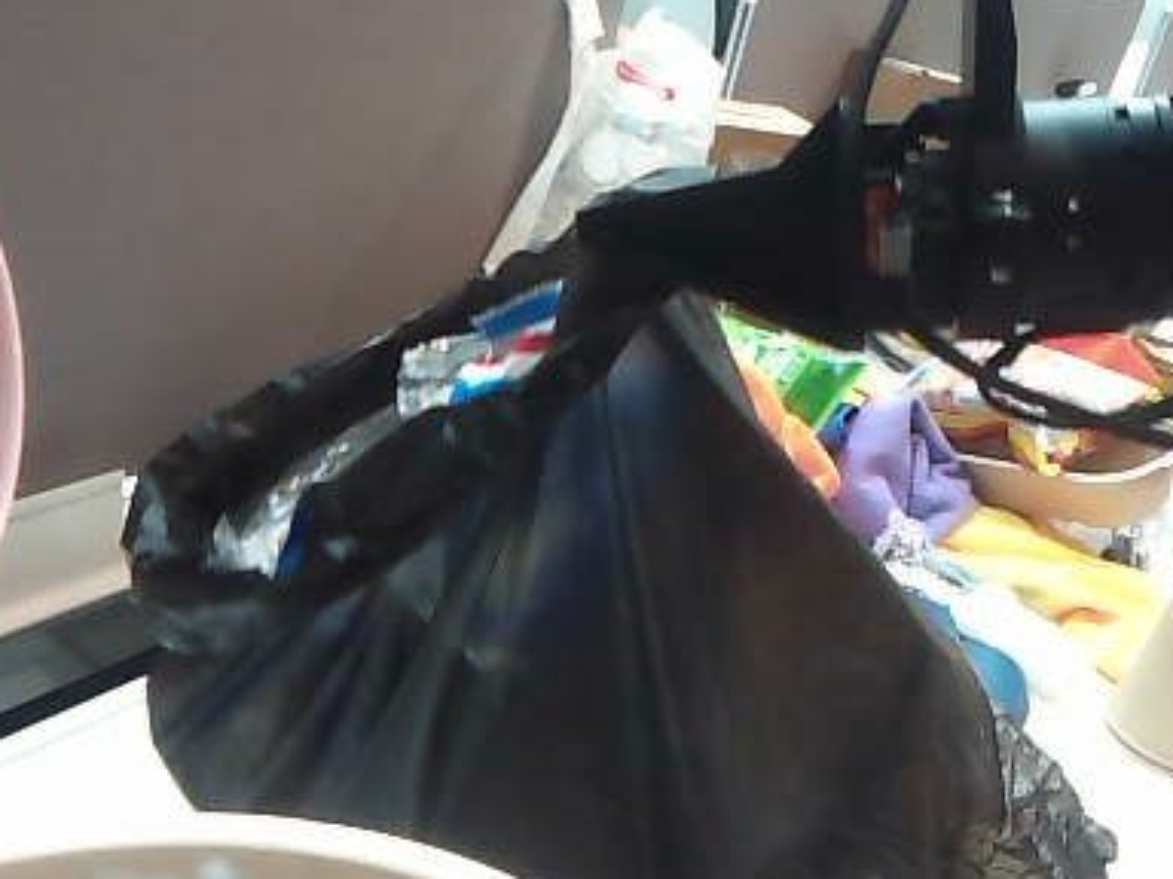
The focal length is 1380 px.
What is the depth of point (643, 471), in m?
0.392
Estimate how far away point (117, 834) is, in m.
0.271
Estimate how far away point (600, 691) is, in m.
0.398
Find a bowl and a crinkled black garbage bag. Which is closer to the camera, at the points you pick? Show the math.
Bowl: at (1122, 483), depth ≈ 98.0 cm
Crinkled black garbage bag: at (578, 645), depth ≈ 39.7 cm
Compare the depths: 39.7 < 98.0
Answer: crinkled black garbage bag
